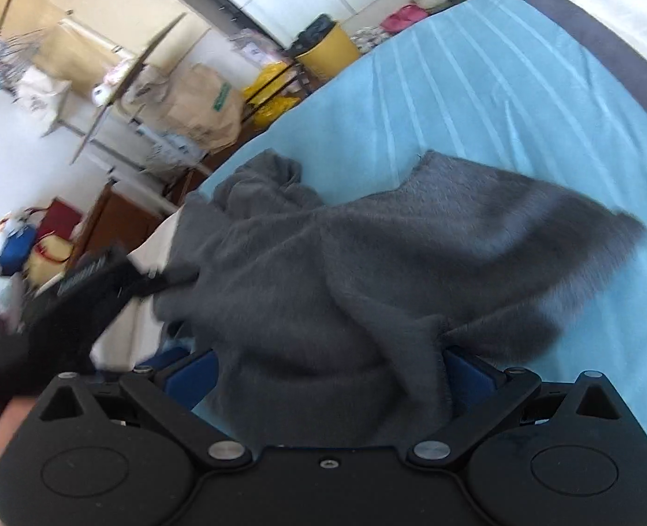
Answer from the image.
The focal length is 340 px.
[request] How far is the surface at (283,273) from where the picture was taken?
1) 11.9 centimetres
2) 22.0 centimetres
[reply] 2
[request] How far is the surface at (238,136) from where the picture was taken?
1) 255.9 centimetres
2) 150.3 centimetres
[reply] 2
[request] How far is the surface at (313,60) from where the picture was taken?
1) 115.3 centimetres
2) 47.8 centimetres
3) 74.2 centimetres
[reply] 1
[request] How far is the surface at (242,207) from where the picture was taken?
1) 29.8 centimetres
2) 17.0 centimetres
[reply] 1
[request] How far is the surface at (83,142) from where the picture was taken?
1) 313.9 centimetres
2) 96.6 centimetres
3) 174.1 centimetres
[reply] 2
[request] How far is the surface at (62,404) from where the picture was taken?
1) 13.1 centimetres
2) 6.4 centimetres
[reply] 2
